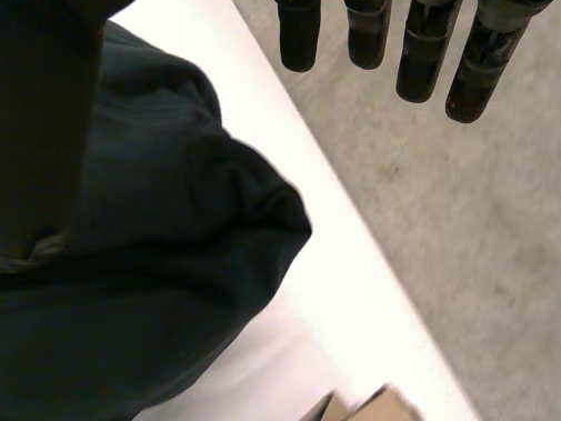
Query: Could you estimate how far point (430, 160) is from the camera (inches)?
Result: I'd say 22.8 in.
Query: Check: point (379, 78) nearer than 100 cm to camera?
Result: yes
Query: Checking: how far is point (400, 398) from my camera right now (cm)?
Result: Point (400, 398) sits about 29.6 cm away.
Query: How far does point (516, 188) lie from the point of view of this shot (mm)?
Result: Point (516, 188) sits about 523 mm away.
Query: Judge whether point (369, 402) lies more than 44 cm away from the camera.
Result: no
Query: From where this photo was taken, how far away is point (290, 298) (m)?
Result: Estimated at 0.380 m.
